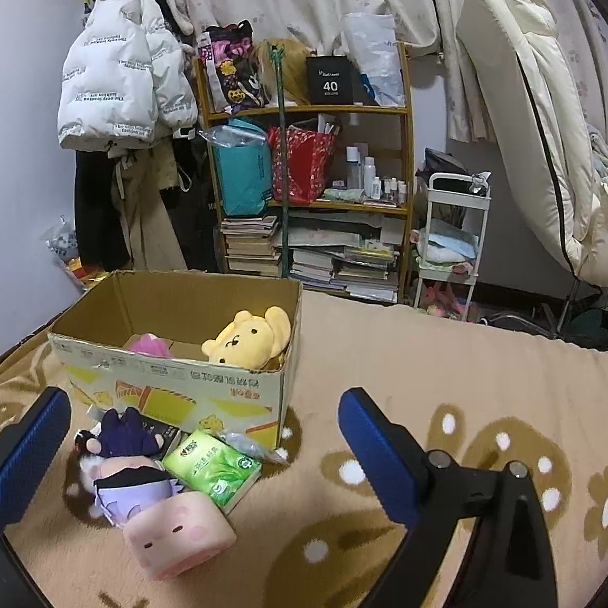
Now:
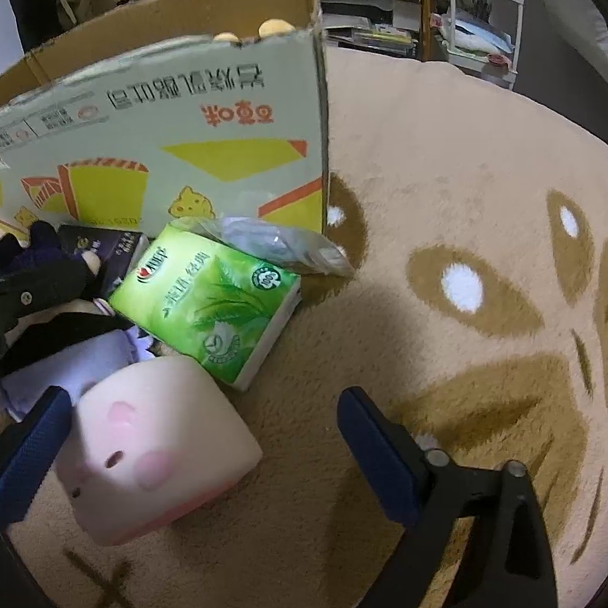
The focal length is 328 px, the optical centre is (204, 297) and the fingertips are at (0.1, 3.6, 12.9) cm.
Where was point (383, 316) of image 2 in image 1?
[303, 485]
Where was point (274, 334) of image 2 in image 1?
[245, 489]
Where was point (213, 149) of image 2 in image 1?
[230, 403]
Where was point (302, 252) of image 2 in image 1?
[263, 453]
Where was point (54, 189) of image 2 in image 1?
[136, 393]
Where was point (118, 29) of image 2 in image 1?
[179, 286]
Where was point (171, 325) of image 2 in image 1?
[196, 478]
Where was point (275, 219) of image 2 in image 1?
[253, 436]
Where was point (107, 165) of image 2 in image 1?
[175, 395]
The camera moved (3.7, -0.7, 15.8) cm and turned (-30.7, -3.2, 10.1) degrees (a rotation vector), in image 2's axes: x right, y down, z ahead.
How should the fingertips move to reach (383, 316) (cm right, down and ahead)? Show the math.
In image 1: (303, 485)
Lens distortion: too large to triangulate
Estimated depth ~ 13.6 cm
Right of the camera ~ 8.3 cm
Down from the camera ~ 0.9 cm
From the fingertips = (right, down, depth) - fingertips = (8.3, 0.9, 13.6) - (0.1, 3.6, 12.9) = (8.2, -2.7, 0.7) cm
If I closed now, would that point be between the fingertips? no
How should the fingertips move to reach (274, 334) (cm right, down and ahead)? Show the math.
In image 1: (245, 489)
Lens distortion: too large to triangulate
Estimated depth ~ 13.9 cm
Right of the camera = (x - centre x) * depth / focal length = (274 - 204) * 13.9 / 328 = 3.0 cm
Down from the camera = (y - centre y) * depth / focal length = (334 - 297) * 13.9 / 328 = 1.6 cm
From the fingertips = (right, down, depth) - fingertips = (3.0, 1.6, 13.9) - (0.1, 3.6, 12.9) = (2.9, -2.0, 1.0) cm
If I closed now, would that point be between the fingertips? maybe
